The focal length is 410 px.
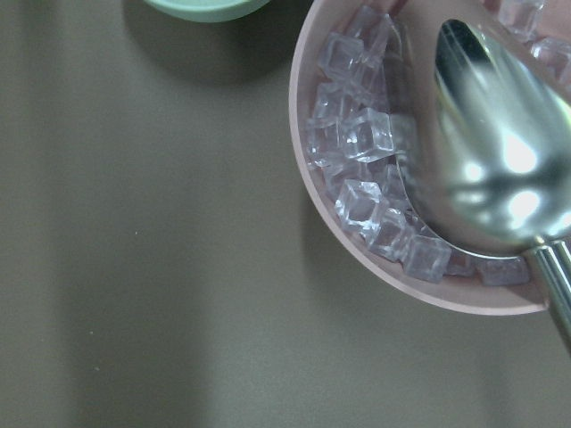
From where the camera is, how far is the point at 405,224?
22.2 centimetres

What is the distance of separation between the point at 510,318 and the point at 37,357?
13.09 inches

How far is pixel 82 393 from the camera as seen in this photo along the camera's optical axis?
284 millimetres

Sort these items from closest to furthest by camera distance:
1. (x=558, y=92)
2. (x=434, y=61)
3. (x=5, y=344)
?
(x=558, y=92), (x=434, y=61), (x=5, y=344)

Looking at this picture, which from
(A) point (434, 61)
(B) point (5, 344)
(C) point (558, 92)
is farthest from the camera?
(B) point (5, 344)

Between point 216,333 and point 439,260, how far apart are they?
0.158 m

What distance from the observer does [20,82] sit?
284 mm

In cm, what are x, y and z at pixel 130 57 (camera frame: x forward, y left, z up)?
(28.6, 10.8, 10.8)

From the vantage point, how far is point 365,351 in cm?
29.0

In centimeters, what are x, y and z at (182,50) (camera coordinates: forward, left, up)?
(28.7, 7.2, 11.3)

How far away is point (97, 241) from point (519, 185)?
25.8 cm

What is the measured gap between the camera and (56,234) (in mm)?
284

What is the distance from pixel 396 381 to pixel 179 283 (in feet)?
0.547

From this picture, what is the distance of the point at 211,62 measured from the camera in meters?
0.288

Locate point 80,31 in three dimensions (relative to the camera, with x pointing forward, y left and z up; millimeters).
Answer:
(286, 143, 126)

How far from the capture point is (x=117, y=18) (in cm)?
28.6

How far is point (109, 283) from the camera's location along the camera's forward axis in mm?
285

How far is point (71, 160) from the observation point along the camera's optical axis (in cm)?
28.5

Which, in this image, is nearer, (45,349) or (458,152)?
(458,152)

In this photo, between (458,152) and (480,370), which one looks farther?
(480,370)

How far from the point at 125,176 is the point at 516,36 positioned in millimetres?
261

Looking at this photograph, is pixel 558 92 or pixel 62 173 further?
pixel 62 173
